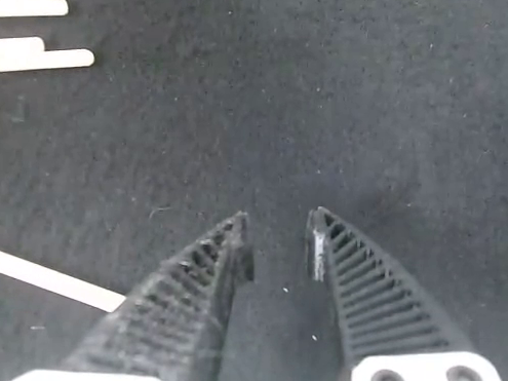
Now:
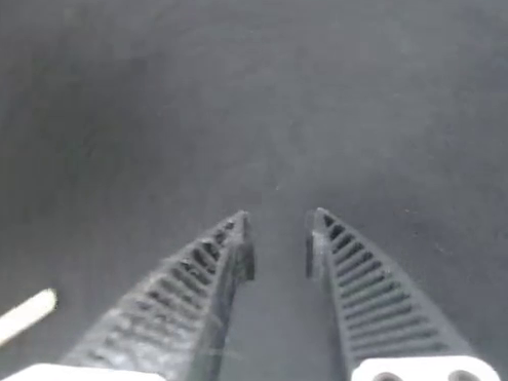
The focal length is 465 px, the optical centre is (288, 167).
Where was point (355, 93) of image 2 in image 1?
[492, 138]
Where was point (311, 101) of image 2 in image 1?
[448, 131]
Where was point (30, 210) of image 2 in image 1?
[154, 150]
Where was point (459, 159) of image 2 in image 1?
out of view
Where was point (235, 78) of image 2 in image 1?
[380, 86]
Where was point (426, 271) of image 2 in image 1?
out of view
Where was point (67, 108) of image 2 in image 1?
[213, 64]
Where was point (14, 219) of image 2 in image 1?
[137, 155]
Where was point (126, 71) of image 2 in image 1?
[278, 46]
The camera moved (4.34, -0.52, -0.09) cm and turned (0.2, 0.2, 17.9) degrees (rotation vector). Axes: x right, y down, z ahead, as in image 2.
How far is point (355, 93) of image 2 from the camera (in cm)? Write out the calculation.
Same point in image 1: (492, 138)
Lens distortion: small
With the camera's turn undone = (492, 138) rotated by (-0.2, -0.2, -17.9) degrees = (472, 79)
Disparity in x = 472 - 355 = 117 px
Pixels from centre = 472 - 288 = 184 px
Depth = (focal length * move right - pixels from centre * move ahead) / disparity = (465 * 4.34 - 184 * (-0.09)) / 117 = (2018.1 - (-16.56)) / 117 = 2034.66 / 117 = 17.4 cm
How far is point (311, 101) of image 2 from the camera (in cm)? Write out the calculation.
Same point in image 1: (448, 131)
Lens distortion: small
With the camera's turn undone = (448, 131) rotated by (-0.2, -0.2, -17.9) degrees = (428, 86)
Disparity in x = 428 - 311 = 117 px
Pixels from centre = 428 - 288 = 140 px
Depth = (focal length * move right - pixels from centre * move ahead) / disparity = (465 * 4.34 - 140 * (-0.09)) / 117 = (2018.1 - (-12.6)) / 117 = 2030.7 / 117 = 17.4 cm
